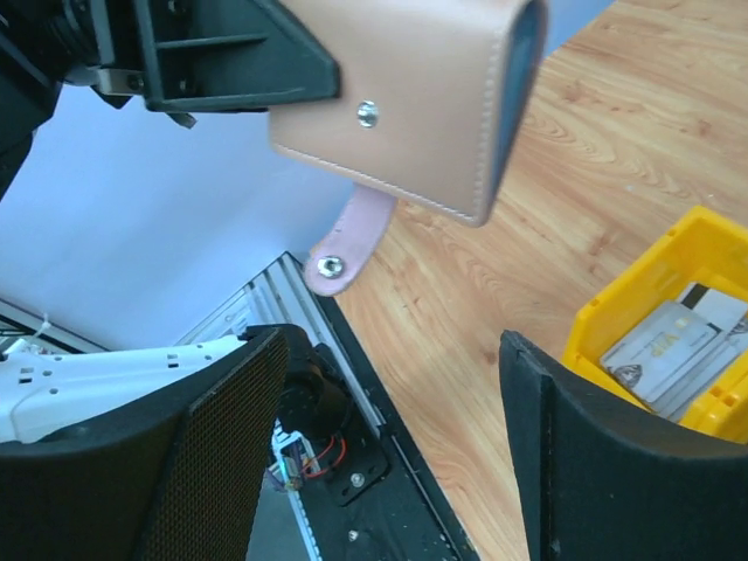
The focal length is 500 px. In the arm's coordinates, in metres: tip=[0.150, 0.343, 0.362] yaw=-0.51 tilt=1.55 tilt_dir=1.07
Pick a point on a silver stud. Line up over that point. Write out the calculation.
Silver stud: pixel (367, 111)
Where the gripper would land: (599, 555)
Offset right in the image ≈ 0.006 m (as if seen from straight overhead; perspective puts the point's pixel left of the landing spot)
Offset up in the image ≈ 0.072 m
Image right, in the arm's axes = (cos(yaw), sin(yaw)) = (cos(-0.51), sin(-0.51)) = (0.873, -0.488)
Image up, in the arm's axes = (-sin(yaw), cos(yaw)) = (0.488, 0.873)
Move = offset right * image right + offset up * image up = 0.006 * (0.873, -0.488) + 0.072 * (0.488, 0.873) = (0.040, 0.060) m
Goal = tip + move = (0.150, 0.343) + (0.040, 0.060) = (0.190, 0.403) m
Distance to move = sqrt(0.040^2 + 0.060^2) = 0.072 m
Lined up before moving (within 0.02 m)? 0.072 >= 0.02, so no
